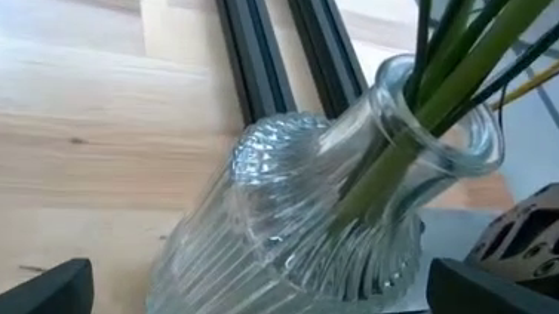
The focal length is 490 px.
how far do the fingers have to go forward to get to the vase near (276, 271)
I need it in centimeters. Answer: 1.0
